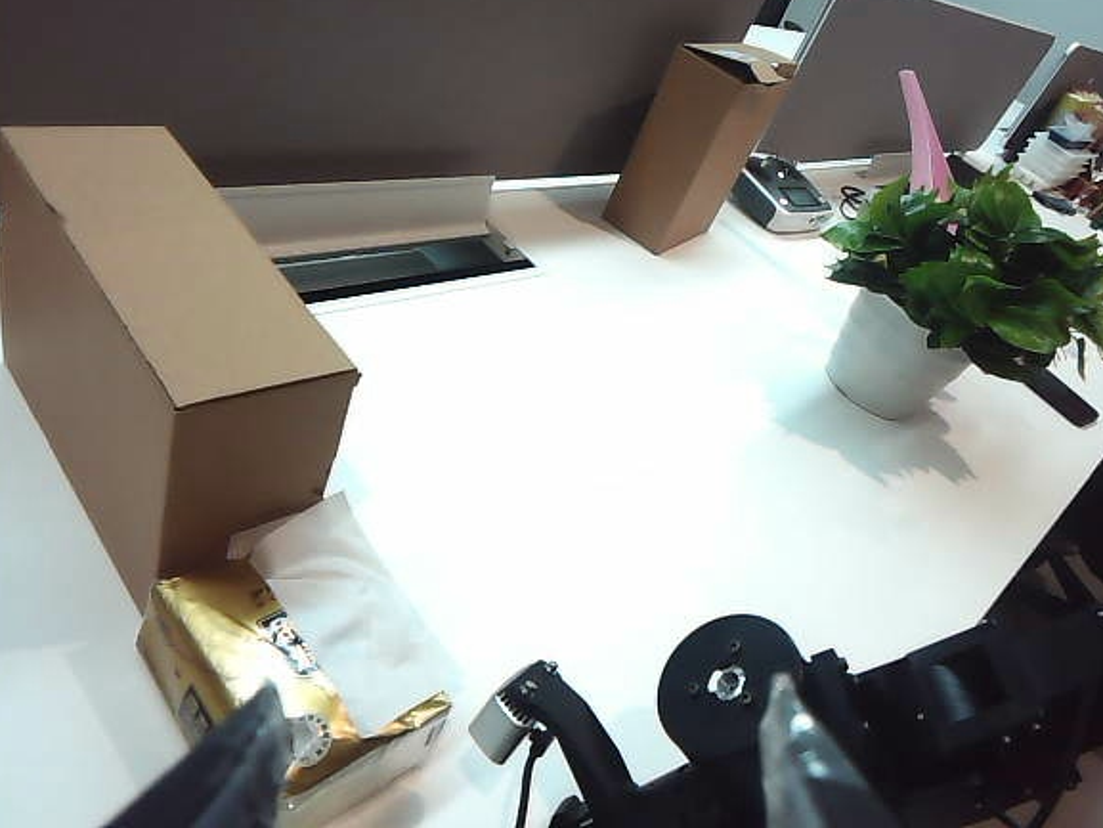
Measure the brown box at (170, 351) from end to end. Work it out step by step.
Real size ≈ 25.8 cm
Opposite edges: (47, 126), (265, 523)
Size in pixels = √((265 − 47)² + (523 − 126)²) = 453 px
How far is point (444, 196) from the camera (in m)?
0.934
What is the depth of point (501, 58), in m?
0.899
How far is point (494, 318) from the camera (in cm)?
85.4
